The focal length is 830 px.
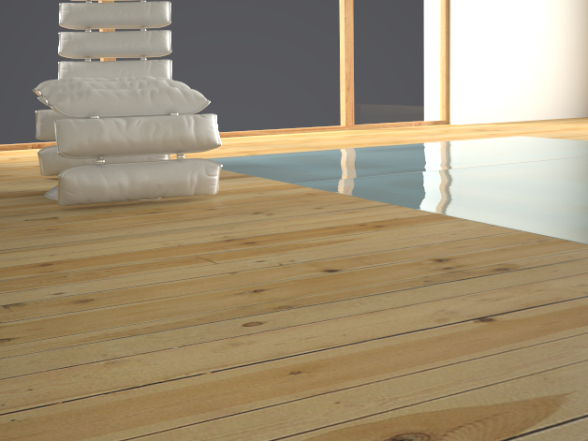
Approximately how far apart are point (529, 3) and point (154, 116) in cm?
497

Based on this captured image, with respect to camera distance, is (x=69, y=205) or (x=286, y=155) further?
(x=286, y=155)

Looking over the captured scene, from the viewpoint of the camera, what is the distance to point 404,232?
7.52 feet

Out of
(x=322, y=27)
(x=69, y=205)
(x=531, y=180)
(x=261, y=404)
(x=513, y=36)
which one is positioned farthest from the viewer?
(x=513, y=36)

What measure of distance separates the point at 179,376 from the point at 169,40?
315cm

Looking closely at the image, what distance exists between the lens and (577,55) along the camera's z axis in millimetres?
7263

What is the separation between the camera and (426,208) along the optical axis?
8.81 ft

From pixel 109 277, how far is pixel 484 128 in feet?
15.8

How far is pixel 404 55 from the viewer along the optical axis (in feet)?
21.2

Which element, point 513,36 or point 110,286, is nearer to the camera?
point 110,286

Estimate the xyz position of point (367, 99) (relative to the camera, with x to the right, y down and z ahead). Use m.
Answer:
(0.56, -0.93, 6.35)

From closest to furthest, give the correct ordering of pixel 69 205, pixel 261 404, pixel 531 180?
pixel 261 404
pixel 69 205
pixel 531 180

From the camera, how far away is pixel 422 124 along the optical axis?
6.64 m

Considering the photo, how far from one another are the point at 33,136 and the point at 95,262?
336cm

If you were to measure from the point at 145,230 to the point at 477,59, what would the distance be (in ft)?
16.1

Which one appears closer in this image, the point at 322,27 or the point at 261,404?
the point at 261,404

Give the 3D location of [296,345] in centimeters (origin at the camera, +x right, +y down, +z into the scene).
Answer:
(0, 20, 136)

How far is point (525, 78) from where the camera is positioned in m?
6.98

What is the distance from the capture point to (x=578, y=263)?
1.92m

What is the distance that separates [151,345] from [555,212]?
1619mm

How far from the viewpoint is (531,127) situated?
622 cm

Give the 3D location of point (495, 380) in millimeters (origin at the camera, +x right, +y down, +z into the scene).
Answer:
(283, 224, 1218)

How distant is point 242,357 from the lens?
1311 mm
